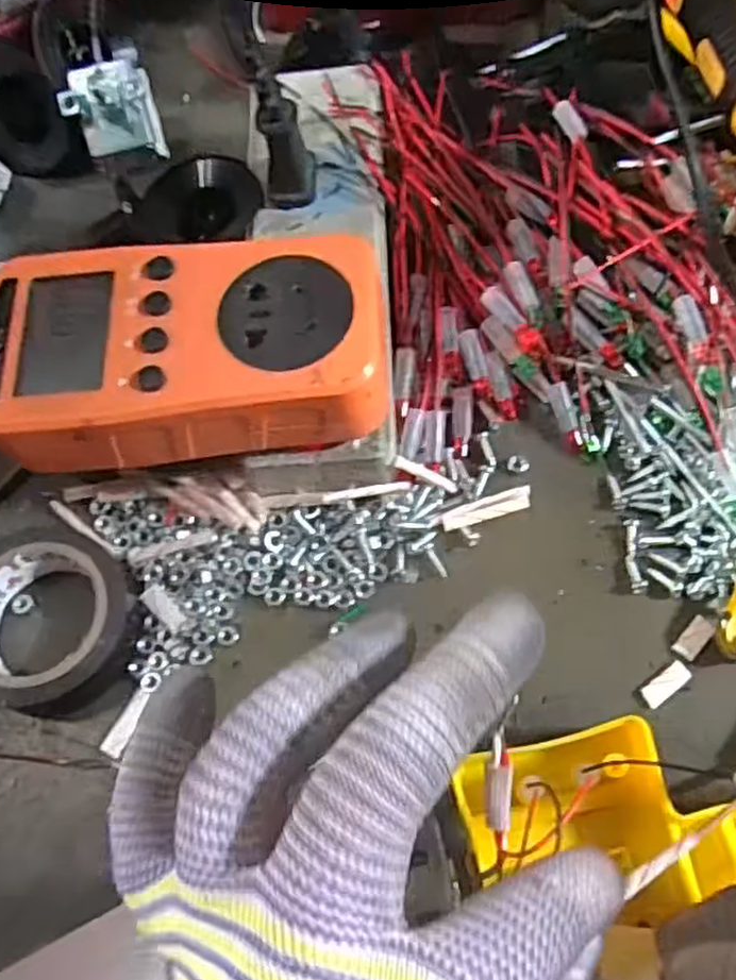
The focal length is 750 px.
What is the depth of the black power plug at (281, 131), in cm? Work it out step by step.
Edge pixels: (268, 71), (290, 209)
Actual span ≈ 5.0 cm
Apparent span = sqrt((290 - 268)^2 + (209 - 71)^2) = 140 px
Depth = focal length * actual span / apparent span = 750 * 5.0 / 140 = 26.8 cm
